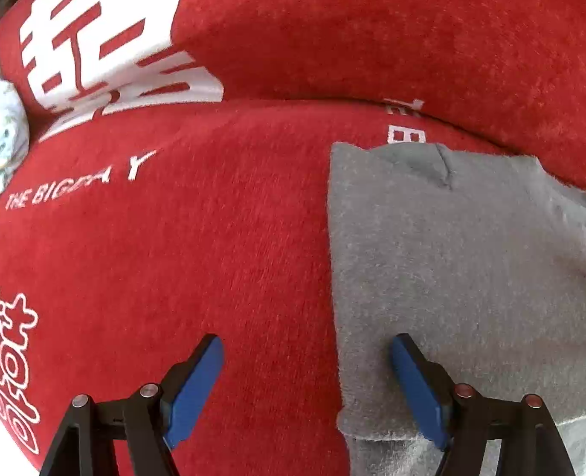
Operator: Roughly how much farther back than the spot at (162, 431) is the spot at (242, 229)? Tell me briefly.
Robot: Something like 132 mm.
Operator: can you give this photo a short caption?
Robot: a robot gripper hovers over a grey piece of cloth lying on a red printed fabric.
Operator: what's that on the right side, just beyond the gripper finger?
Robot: it's a piece of soft grey fabric, possibly a folded garment.
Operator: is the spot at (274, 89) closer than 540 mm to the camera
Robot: yes
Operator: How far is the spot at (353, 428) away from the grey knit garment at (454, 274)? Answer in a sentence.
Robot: The distance is about 97 mm.
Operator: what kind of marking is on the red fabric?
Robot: white printed lettering and characters
